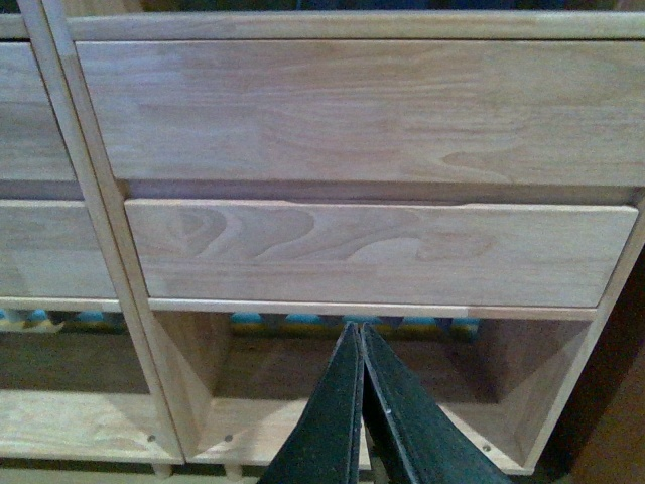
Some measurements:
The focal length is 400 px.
The point at (386, 269) is how far from the camera? No need to be exact.

Around 47 cm

The point at (298, 50) is how far from the camera? No need to be exact.

Around 34 cm

The point at (286, 256) is how far from the camera? No need to be exact.

Around 47 cm

